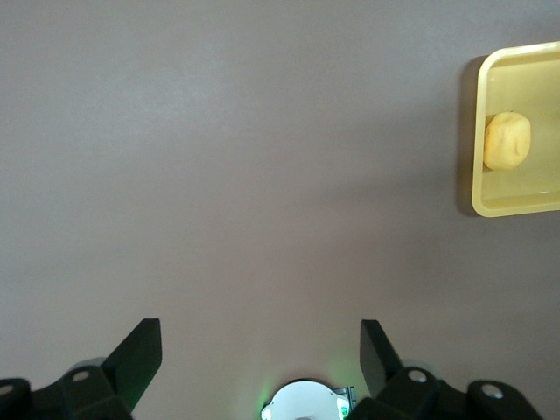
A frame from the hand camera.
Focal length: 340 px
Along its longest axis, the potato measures 90 mm.
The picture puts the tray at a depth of 575 mm.
